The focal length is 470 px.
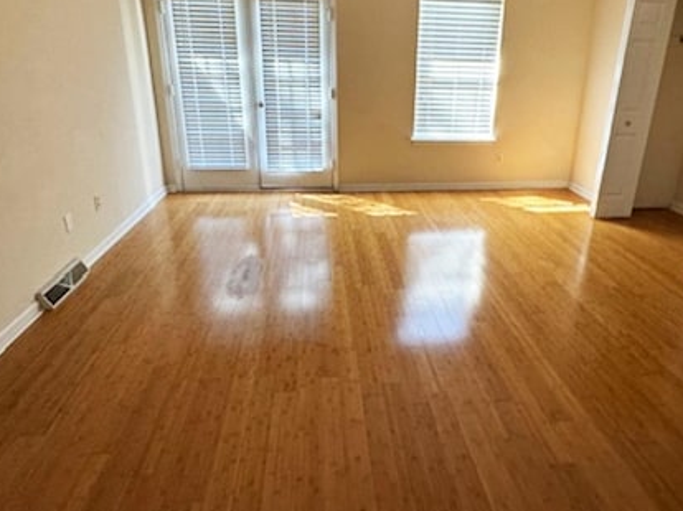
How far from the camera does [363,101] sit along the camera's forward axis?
5.10m

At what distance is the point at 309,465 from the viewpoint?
1971mm

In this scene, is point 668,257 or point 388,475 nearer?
point 388,475

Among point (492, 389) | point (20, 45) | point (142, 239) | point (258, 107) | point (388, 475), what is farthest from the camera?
point (258, 107)

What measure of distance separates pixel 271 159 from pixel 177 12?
1.75m

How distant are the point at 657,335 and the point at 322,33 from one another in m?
4.13

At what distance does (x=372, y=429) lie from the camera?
2136 millimetres

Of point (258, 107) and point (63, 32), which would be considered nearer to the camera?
point (63, 32)

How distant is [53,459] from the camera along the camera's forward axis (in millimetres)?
2061

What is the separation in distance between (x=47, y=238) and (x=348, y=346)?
2.05 m

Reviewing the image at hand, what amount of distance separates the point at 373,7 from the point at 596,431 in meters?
4.41

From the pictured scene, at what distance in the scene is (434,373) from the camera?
2.47 meters

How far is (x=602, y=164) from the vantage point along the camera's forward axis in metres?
4.37

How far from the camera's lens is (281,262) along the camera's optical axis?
147 inches

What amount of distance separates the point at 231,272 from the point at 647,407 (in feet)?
8.96

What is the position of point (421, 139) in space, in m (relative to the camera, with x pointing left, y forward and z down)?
(-0.95, 5.31, -1.38)

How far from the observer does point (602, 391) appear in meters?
2.30

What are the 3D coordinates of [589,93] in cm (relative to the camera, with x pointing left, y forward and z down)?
(-291, 504, -191)

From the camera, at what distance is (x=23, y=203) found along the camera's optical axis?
288 cm

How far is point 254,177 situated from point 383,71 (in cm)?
190

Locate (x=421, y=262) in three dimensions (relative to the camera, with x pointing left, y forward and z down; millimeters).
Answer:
(-649, 3693, 45)

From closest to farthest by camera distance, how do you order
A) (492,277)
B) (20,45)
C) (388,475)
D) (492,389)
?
(388,475)
(492,389)
(20,45)
(492,277)

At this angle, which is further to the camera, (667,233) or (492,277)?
(667,233)
